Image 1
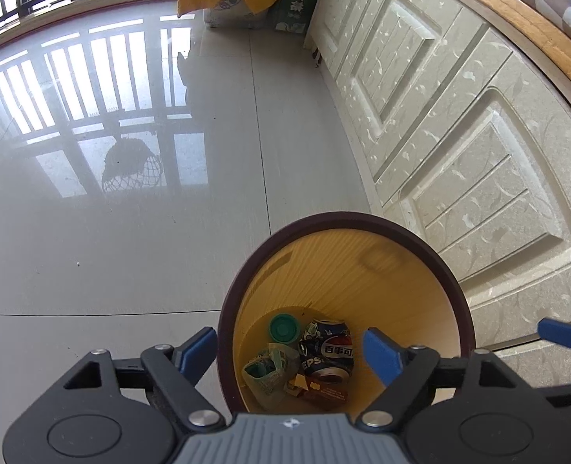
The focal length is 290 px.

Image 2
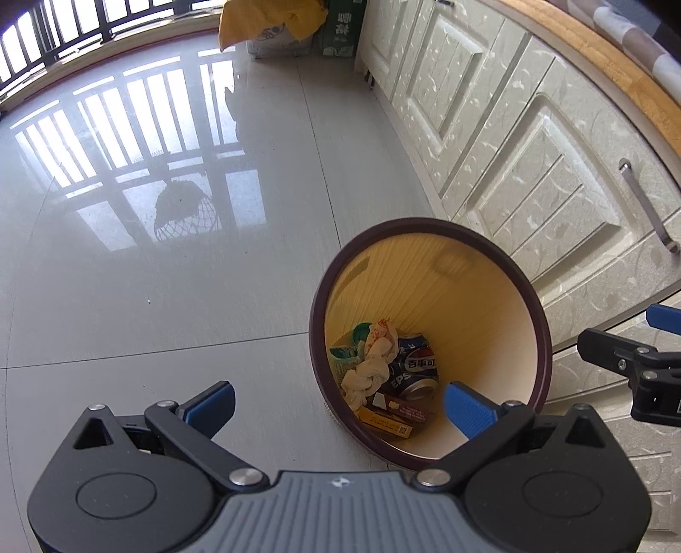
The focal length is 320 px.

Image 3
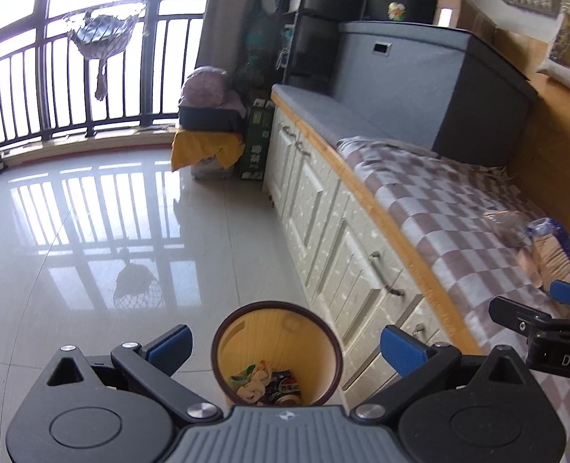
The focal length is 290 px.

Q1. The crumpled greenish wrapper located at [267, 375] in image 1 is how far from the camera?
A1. Approx. 36.5 cm.

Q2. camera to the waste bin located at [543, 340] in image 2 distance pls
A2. Approx. 28.5 cm.

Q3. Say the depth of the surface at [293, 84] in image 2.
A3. Approx. 81.5 cm.

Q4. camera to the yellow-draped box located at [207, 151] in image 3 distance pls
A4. Approx. 128.2 cm.

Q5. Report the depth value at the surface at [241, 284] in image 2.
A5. Approx. 54.7 cm.

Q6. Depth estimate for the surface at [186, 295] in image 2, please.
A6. Approx. 52.6 cm.

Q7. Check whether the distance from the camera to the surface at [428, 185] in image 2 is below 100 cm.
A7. Yep.

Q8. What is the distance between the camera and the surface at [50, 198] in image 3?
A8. Approx. 115.5 cm.

